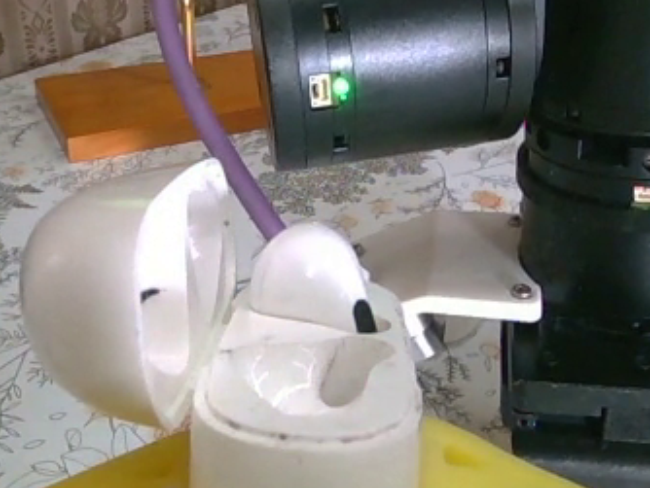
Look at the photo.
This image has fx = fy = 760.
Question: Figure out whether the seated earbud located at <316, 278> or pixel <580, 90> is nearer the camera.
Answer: seated earbud located at <316, 278>

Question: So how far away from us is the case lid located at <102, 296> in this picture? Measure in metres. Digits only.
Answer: 0.062

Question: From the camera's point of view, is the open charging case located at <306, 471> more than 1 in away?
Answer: yes

